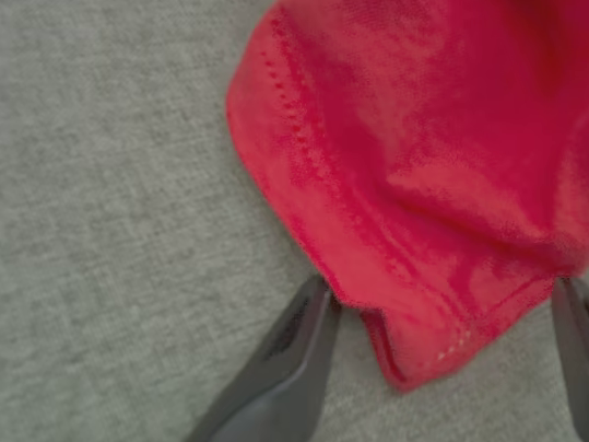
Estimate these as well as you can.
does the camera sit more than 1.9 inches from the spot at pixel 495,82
yes
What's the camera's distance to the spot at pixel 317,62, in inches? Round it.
approximately 4 inches
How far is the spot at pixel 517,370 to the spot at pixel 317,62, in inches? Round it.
approximately 3 inches
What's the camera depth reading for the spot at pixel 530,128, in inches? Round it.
approximately 4 inches
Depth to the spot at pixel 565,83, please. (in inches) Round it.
approximately 4 inches
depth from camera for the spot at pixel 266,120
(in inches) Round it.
approximately 4 inches
